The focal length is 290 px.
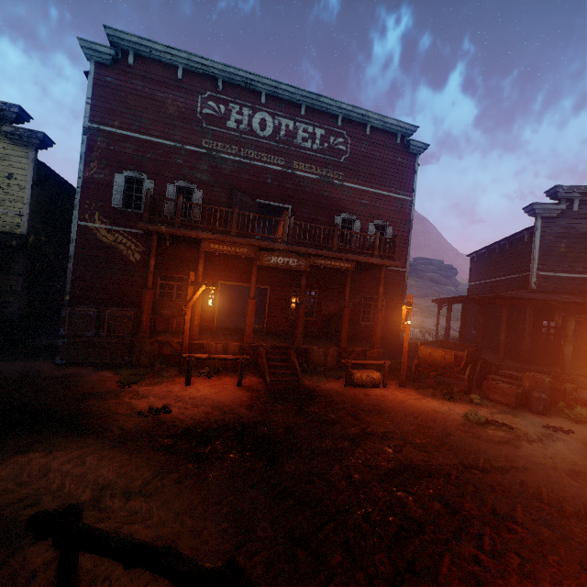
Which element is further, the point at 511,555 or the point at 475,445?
the point at 475,445

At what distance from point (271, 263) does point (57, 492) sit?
8243 mm

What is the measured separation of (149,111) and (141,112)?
332 mm

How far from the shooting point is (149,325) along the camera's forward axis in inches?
399

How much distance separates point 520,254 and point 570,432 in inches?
376

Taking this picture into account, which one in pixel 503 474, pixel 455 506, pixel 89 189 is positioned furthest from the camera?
pixel 89 189

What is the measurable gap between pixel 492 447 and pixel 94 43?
1874cm

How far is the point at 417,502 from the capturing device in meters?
4.43

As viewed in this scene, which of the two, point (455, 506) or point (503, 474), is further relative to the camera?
point (503, 474)

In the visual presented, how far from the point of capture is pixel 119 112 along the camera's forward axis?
12188 millimetres

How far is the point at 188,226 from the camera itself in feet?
42.8

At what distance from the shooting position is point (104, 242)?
12.1 metres

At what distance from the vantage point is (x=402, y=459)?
5605 millimetres

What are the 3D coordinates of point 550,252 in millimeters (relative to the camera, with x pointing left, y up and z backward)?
(-11608, 1841, -13242)

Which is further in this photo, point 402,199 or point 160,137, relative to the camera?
point 402,199

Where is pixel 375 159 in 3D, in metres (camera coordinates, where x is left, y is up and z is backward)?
(-4.42, 7.23, -15.80)

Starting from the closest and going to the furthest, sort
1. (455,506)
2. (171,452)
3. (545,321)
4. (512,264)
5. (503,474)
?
(455,506), (171,452), (503,474), (545,321), (512,264)

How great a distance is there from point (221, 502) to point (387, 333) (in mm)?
13681

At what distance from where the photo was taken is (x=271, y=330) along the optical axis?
14.3m

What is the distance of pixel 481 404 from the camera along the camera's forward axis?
31.2 ft

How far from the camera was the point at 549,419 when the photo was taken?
8750 millimetres

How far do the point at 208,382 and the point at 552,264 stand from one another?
1541cm

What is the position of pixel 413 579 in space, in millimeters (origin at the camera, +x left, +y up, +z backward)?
(-1289, -3076, -3160)
